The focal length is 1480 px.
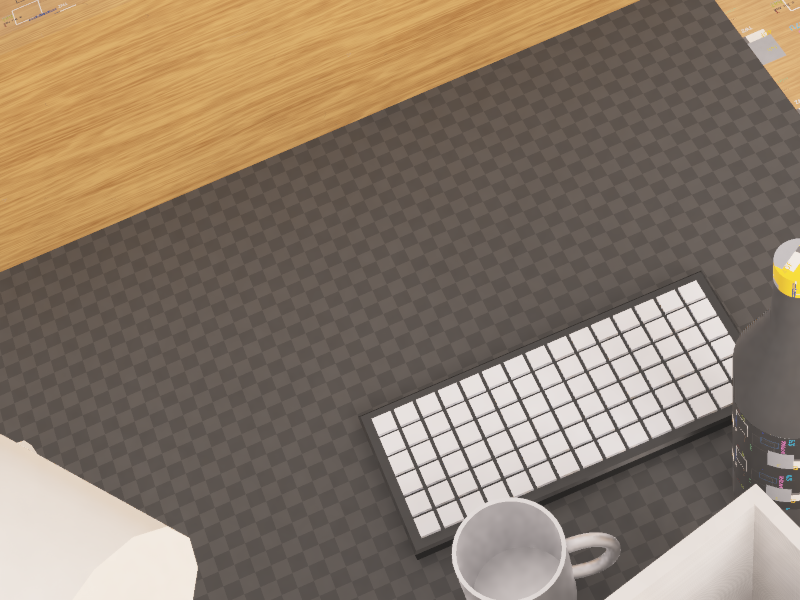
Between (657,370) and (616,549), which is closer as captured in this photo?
(616,549)

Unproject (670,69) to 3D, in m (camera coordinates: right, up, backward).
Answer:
(0.242, 0.207, -1.326)

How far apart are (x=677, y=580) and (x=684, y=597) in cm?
3.7

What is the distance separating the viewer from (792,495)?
102.3cm

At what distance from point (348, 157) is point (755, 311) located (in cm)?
39.3

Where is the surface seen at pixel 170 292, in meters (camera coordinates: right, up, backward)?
(-0.201, 0.007, -1.297)

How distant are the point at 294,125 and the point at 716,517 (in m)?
0.59

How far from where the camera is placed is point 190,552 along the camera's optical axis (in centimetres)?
67.6

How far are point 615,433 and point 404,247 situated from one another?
0.26 m

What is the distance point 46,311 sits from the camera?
131.2 centimetres

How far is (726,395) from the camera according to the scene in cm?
112.5

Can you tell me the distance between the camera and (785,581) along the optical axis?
0.95m

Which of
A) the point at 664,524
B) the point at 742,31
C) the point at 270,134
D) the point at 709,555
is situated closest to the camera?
the point at 709,555

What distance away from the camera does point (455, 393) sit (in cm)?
117.0

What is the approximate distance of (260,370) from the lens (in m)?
1.24

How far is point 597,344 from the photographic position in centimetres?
117.3

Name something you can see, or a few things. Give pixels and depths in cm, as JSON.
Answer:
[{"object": "keyboard", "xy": [558, 411], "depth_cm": 114.4}]
